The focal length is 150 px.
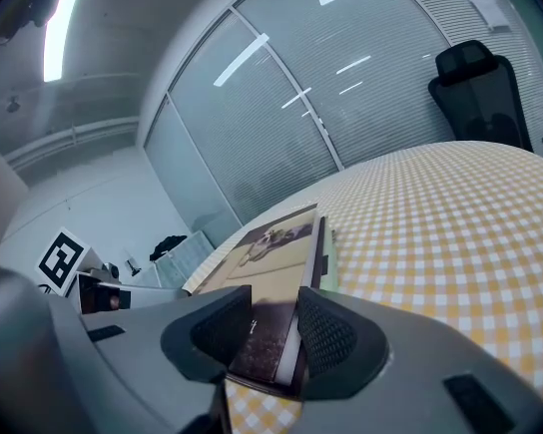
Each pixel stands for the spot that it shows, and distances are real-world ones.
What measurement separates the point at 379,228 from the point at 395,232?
0.029 meters

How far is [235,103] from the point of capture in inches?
40.03

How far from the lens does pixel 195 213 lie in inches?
74.29

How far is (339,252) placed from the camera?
0.212 meters

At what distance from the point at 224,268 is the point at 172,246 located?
2213 mm

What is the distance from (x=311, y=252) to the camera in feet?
0.429

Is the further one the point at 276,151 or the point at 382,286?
the point at 276,151

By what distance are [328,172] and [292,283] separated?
3.338 feet

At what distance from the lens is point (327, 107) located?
79.3cm

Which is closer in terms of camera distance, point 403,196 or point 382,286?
point 382,286

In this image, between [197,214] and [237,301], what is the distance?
6.654 feet

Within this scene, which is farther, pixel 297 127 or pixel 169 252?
pixel 169 252

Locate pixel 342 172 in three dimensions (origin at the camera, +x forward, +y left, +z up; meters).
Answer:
(0.719, -0.368, 0.232)

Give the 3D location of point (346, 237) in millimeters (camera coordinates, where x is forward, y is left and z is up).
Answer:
(234, -125, -35)

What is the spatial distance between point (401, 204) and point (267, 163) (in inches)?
41.34

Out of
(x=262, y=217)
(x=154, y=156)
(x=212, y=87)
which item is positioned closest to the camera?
(x=262, y=217)

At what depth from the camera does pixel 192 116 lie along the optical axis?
122.8 cm

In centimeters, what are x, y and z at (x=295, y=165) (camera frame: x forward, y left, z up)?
(106.1, -17.8, 38.0)

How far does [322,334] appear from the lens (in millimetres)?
69

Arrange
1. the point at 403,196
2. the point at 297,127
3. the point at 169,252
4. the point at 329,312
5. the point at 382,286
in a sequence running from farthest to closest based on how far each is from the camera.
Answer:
the point at 169,252
the point at 297,127
the point at 403,196
the point at 382,286
the point at 329,312

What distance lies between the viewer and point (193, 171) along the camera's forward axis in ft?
5.092

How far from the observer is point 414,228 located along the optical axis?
0.156 meters

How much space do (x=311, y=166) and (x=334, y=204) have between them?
711 millimetres
